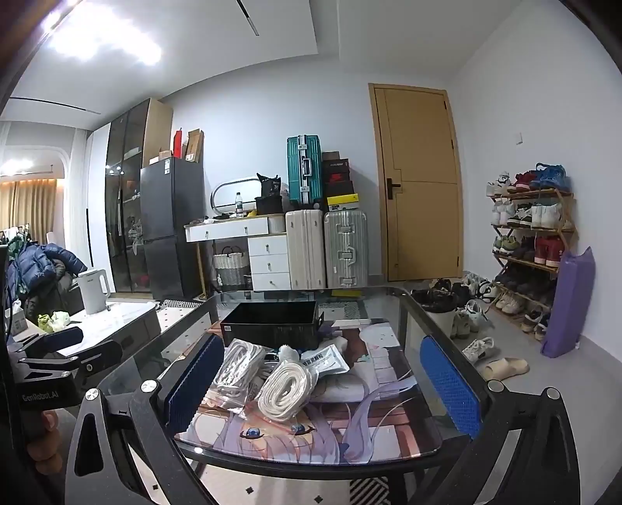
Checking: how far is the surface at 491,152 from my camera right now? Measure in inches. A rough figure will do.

Around 59 inches.

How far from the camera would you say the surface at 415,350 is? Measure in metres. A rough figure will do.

Around 0.41 metres.

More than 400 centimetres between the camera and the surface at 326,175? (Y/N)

N.

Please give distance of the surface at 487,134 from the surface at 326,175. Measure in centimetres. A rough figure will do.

Around 155 centimetres.

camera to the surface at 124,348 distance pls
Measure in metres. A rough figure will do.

Around 0.70 metres.

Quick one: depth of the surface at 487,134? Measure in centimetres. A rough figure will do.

Around 149 centimetres.

